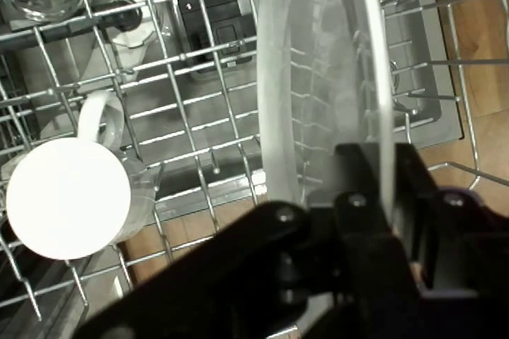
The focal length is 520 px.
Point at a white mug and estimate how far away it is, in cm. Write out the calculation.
Location: (81, 193)
Edge pixels: (54, 139), (103, 246)
Span in pixels = sqrt((103 - 54)^2 + (246 - 139)^2) = 118 px
Physical span ≈ 8.0 cm
Depth = focal length * physical span / span in pixels = 520 * 8.0 / 118 = 35.3 cm
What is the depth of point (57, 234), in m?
0.35
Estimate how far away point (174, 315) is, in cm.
8.9
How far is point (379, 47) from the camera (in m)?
0.15
